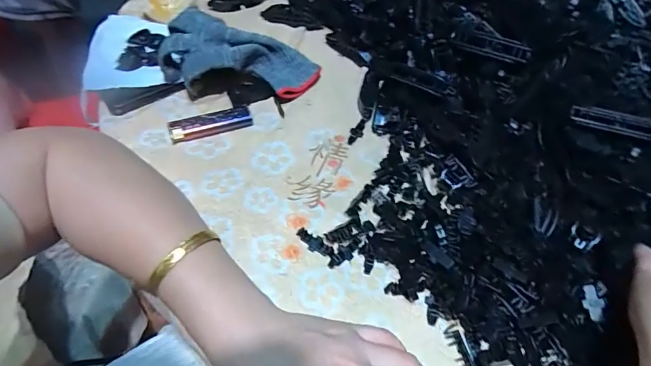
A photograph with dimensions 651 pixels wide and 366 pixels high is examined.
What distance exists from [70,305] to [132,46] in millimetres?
452

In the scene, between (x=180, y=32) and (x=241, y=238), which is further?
(x=180, y=32)

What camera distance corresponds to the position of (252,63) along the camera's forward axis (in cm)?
42.7

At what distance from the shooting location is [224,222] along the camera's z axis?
339mm

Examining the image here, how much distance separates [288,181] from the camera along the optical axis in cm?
37.1

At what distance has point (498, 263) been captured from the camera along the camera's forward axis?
0.31 meters

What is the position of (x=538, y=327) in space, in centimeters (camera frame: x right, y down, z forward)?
(15.1, 10.3, 29.5)

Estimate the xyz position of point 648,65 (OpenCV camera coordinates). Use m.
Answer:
(0.336, -0.123, 0.434)

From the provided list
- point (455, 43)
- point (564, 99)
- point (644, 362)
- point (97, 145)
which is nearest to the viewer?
point (644, 362)

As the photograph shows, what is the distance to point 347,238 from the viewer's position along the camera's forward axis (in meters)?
0.34

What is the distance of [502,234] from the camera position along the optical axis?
329 mm

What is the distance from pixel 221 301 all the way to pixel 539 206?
9.98 inches

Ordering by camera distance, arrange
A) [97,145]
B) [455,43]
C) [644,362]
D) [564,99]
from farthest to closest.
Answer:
1. [455,43]
2. [564,99]
3. [97,145]
4. [644,362]

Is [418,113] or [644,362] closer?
[644,362]

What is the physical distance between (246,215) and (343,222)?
3.28 inches

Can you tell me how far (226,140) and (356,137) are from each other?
12.9 centimetres

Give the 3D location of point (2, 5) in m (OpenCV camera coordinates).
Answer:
(-0.637, -0.350, 0.791)

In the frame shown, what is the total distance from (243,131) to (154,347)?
0.678ft

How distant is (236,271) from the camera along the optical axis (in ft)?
0.91

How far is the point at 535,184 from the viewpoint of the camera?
0.34m

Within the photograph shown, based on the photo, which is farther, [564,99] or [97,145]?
[564,99]

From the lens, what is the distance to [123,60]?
0.43 m

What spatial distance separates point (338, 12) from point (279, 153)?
22.8cm
